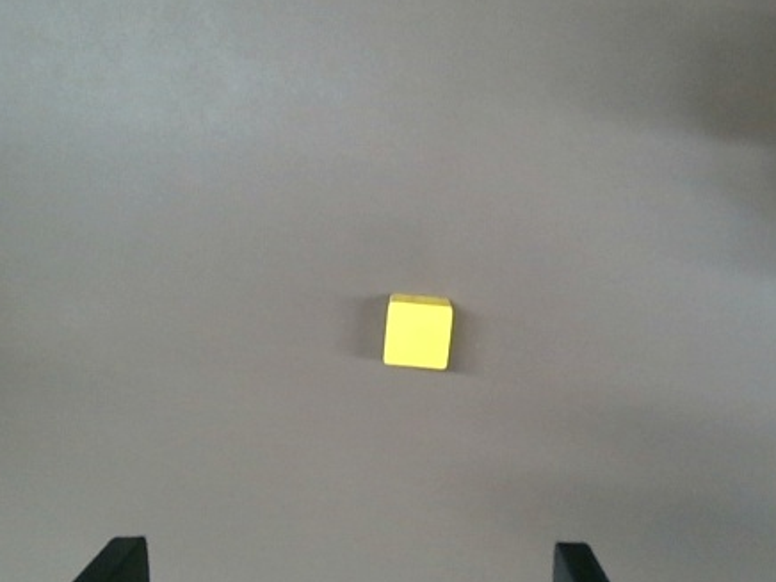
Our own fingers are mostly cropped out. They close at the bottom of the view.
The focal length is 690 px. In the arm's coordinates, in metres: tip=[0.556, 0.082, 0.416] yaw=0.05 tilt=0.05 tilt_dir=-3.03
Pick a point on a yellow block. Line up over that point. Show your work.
Yellow block: at (420, 323)
Where the gripper would land: (409, 328)
Offset right in the image ≈ 0.008 m
Offset up in the image ≈ 0.005 m
Image right, in the arm's axes = (cos(yaw), sin(yaw)) = (cos(0.05), sin(0.05)) = (0.999, 0.050)
Image up, in the arm's axes = (-sin(yaw), cos(yaw)) = (-0.050, 0.999)
Move = offset right × image right + offset up × image up = 0.008 × (0.999, 0.050) + 0.005 × (-0.050, 0.999) = (0.008, 0.005) m
Target = tip + move = (0.556, 0.082) + (0.008, 0.005) = (0.564, 0.087) m
Distance to move = √(0.008² + 0.005²) = 0.009 m
Lined up to begin with (within 0.02 m)? 0.009 < 0.02, so yes
